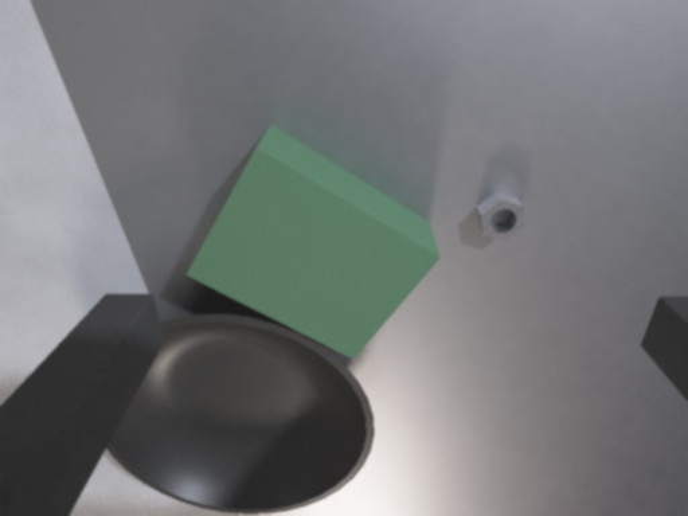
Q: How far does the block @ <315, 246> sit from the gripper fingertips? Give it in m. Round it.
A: 0.05
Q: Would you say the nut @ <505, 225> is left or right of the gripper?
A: right
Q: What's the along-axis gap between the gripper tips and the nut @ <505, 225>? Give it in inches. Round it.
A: 3
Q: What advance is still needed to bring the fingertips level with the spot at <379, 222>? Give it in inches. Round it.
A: 2
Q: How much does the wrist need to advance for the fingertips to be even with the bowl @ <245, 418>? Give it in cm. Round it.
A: 7
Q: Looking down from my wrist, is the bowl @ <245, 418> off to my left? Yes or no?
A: yes
